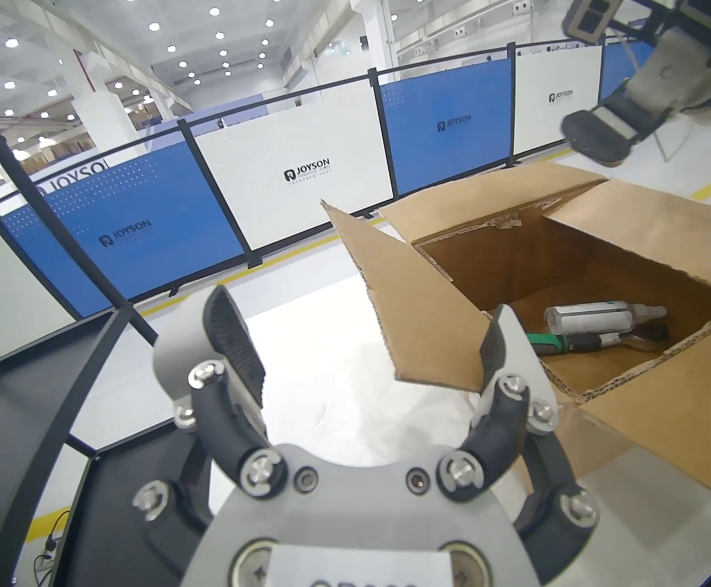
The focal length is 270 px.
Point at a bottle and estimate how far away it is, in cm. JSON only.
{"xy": [601, 317], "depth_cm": 31.4}
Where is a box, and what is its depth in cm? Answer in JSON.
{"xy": [531, 237], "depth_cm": 36.0}
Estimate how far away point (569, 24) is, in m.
0.21
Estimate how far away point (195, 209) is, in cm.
208.2
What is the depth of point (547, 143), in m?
2.96
